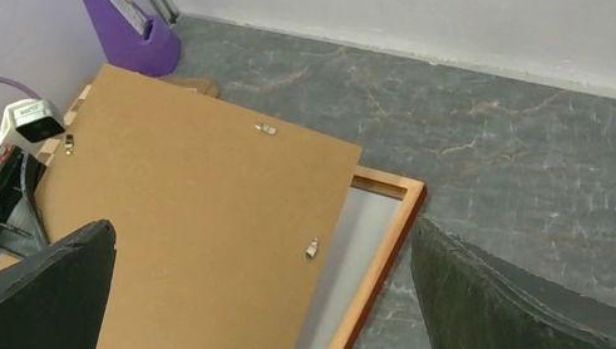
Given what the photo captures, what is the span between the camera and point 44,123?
547 millimetres

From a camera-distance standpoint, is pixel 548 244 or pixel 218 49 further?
pixel 218 49

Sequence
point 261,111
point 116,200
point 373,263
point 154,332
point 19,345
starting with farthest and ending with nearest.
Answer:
1. point 261,111
2. point 373,263
3. point 116,200
4. point 154,332
5. point 19,345

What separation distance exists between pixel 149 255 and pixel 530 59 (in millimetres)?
491

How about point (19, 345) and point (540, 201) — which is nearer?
point (19, 345)

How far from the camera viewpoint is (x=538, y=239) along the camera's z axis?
0.544 metres

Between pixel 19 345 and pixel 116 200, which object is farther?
pixel 116 200

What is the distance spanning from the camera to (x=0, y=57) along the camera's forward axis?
2.725 ft

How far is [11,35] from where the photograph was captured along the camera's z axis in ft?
2.737

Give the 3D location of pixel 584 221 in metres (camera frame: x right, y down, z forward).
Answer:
(0.263, 0.045, 0.540)

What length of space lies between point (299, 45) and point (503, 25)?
0.310 meters

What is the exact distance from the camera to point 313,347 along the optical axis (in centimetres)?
54.8

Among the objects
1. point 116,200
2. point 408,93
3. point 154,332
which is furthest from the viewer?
point 408,93

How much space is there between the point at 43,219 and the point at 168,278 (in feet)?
0.471

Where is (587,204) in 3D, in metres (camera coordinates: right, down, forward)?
(0.271, 0.029, 0.550)

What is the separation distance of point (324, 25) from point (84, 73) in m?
0.454

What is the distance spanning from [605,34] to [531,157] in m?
0.147

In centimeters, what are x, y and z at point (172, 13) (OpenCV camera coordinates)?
(-26.3, -31.2, 102.4)

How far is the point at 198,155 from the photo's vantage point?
1.801 ft

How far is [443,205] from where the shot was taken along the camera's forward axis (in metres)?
0.598

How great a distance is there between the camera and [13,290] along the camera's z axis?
89 millimetres

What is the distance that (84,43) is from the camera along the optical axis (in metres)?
0.941

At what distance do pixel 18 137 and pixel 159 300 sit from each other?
0.753ft
